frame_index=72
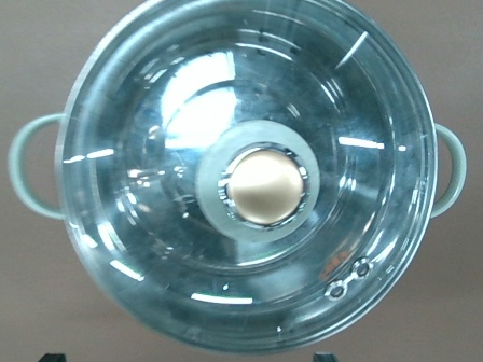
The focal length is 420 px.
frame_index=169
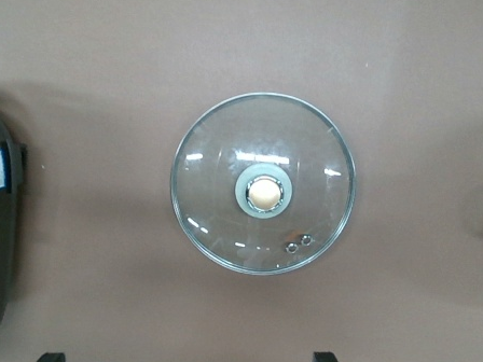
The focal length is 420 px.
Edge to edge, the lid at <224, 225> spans 9.5 inches.
